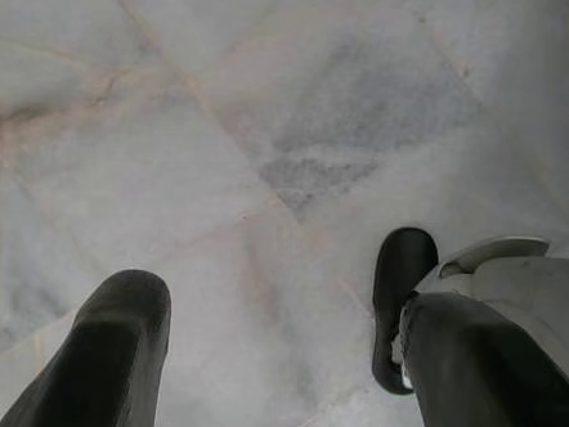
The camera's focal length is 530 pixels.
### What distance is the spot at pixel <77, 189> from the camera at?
25.6 in

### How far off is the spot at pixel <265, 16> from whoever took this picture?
25.2 in

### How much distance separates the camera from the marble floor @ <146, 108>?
25.4 in

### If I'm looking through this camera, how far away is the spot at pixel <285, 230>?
25.2 in

